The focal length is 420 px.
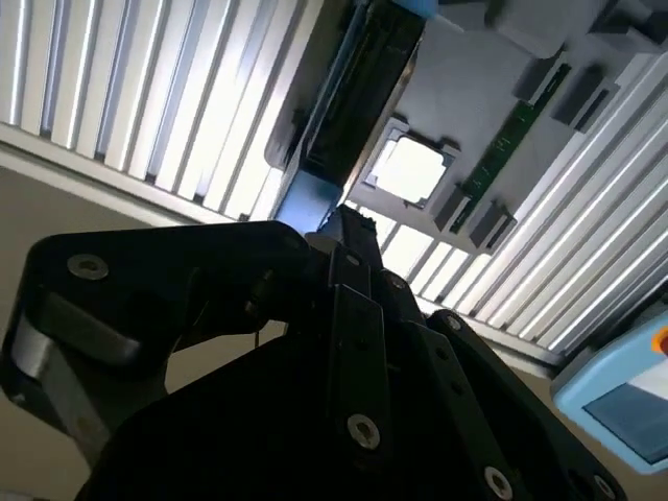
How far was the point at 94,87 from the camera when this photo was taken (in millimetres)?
297

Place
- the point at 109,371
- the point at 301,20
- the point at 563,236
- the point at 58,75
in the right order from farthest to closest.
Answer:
the point at 563,236 > the point at 58,75 > the point at 301,20 > the point at 109,371

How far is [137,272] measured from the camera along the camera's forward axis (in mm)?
79

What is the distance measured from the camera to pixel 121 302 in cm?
7.1

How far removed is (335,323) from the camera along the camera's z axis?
3.45 inches

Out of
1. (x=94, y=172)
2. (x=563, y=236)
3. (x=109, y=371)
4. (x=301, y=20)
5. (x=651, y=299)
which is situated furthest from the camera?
(x=651, y=299)

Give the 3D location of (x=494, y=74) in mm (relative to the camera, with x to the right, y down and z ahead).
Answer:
(112, -120, 283)

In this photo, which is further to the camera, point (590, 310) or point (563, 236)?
point (590, 310)

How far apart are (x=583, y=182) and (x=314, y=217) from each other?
10.48 inches

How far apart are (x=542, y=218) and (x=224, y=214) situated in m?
0.268

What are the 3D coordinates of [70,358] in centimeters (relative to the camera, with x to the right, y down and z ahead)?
(-4.3, 1.8, 6.8)

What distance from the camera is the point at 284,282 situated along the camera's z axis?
0.107 m

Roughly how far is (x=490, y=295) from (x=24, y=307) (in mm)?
382

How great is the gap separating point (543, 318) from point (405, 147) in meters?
0.237

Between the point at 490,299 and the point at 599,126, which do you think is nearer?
the point at 599,126

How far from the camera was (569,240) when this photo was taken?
35.8cm

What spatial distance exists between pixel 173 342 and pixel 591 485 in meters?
0.082

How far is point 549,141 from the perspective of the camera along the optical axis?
1.005ft

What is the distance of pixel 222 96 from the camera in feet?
0.983

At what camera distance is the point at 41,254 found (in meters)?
0.072

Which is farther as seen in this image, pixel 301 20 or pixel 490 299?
pixel 490 299

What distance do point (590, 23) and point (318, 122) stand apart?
0.723 ft

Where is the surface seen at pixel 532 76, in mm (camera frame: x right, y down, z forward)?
(135, -116, 276)
